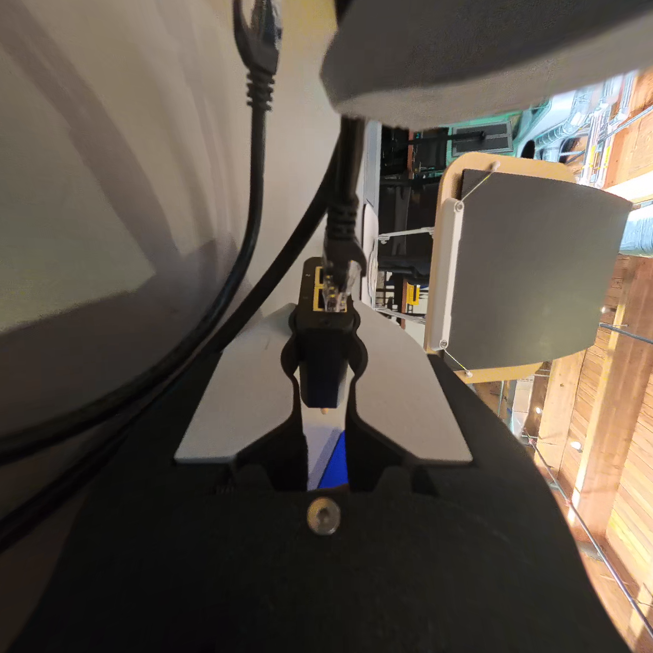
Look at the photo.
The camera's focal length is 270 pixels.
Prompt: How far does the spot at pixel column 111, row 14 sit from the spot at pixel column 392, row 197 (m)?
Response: 1.80m

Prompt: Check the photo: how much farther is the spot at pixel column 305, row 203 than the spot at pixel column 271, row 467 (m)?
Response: 0.14m

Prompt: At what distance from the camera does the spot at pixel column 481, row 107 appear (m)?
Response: 0.03m

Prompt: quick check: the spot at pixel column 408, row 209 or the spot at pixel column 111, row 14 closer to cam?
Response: the spot at pixel column 111, row 14

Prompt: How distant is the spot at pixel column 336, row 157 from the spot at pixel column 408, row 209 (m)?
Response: 1.79m

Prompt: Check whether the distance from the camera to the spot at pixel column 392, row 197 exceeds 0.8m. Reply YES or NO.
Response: YES

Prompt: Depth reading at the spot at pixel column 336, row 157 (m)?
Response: 0.07m

